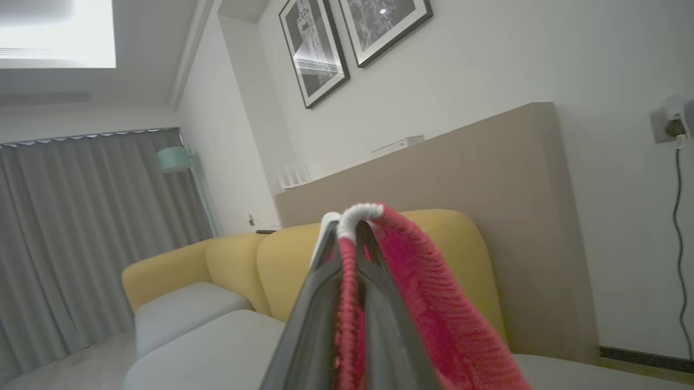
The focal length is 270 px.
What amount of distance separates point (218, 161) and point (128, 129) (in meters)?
1.338

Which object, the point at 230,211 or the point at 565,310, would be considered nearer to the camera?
the point at 565,310

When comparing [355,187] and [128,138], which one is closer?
[355,187]

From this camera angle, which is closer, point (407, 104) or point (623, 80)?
point (623, 80)

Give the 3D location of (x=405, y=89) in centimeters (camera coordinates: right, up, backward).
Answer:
(25.8, 51.8, -116.1)

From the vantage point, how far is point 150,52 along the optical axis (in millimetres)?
2134

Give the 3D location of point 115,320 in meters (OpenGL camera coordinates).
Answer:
(-2.285, -1.119, -2.515)

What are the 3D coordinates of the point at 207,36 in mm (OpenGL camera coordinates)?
(-1004, 1235, -1868)

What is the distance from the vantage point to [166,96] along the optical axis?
287.1 centimetres

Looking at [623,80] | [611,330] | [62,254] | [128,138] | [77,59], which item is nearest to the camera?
[623,80]

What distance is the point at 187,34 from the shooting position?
2.063 metres

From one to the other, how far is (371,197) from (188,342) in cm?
96.0

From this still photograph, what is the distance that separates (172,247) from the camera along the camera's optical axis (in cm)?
291.7

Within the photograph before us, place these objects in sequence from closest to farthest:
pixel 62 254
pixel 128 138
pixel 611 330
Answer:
pixel 611 330
pixel 62 254
pixel 128 138

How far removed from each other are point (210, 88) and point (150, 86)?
3.508 ft

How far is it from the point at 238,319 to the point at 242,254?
461 mm

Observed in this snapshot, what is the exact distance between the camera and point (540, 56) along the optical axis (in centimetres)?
79.5

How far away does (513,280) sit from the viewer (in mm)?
776

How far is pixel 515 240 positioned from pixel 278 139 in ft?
5.090

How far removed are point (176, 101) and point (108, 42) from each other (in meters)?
0.983

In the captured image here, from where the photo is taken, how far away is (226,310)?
144.5 centimetres

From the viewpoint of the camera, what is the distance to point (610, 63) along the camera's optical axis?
0.685m

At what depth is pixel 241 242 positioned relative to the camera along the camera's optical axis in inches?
65.57
